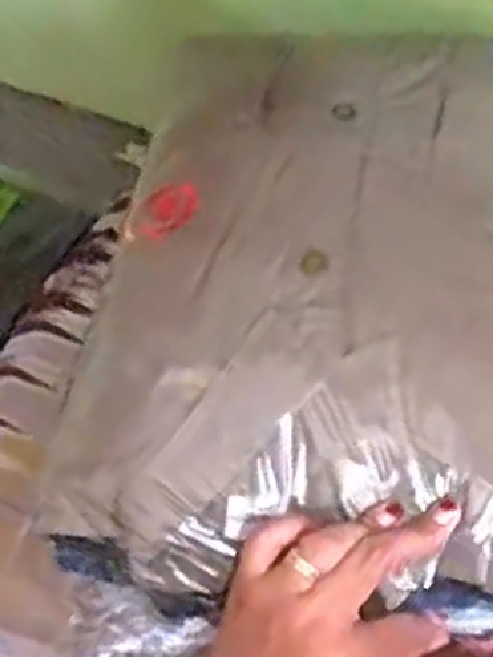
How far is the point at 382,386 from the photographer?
491mm

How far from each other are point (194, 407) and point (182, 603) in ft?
0.316

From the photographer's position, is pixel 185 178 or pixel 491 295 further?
pixel 185 178

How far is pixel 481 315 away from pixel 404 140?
0.390 ft

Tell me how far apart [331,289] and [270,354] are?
0.046 meters

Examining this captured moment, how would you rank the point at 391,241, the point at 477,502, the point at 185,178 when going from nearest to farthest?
the point at 477,502 → the point at 391,241 → the point at 185,178

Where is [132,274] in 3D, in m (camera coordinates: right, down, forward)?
(-0.063, -0.030, 0.568)

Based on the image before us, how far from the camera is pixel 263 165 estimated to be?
22.64 inches

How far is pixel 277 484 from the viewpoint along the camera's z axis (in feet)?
1.594

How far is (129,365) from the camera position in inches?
21.05

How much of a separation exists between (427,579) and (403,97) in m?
0.281

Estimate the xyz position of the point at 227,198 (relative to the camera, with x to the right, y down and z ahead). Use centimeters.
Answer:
(-1.0, -7.2, 56.8)

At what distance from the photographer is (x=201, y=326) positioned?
523 millimetres

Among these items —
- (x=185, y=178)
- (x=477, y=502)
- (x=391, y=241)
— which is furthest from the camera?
(x=185, y=178)

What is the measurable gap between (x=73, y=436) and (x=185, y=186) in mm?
156

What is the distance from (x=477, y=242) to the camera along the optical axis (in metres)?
0.520

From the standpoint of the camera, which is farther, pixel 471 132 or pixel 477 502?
pixel 471 132

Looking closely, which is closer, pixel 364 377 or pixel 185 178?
pixel 364 377

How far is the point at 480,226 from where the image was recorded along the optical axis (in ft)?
1.719

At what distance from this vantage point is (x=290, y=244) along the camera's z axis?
0.530 m

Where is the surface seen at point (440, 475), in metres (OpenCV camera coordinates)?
(0.093, 0.071, 0.476)

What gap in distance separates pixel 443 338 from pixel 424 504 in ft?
0.276

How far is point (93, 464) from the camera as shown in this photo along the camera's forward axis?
20.40 inches
